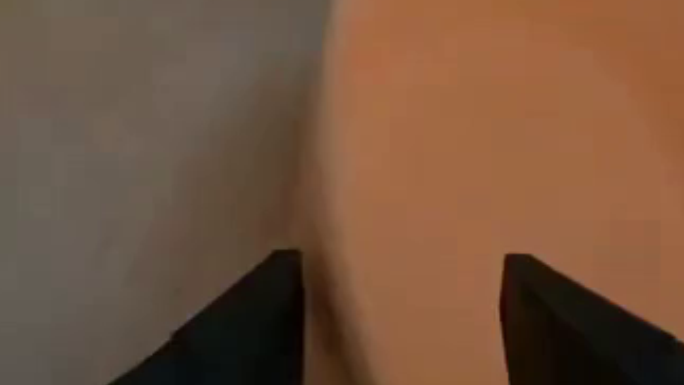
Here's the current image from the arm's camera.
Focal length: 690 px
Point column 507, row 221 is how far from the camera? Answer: 17.0 cm
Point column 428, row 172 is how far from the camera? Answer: 16.1 cm
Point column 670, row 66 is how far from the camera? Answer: 18.4 cm
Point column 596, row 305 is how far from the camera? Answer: 8.4 cm
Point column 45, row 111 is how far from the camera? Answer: 13.2 cm
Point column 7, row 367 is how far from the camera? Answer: 12.0 cm
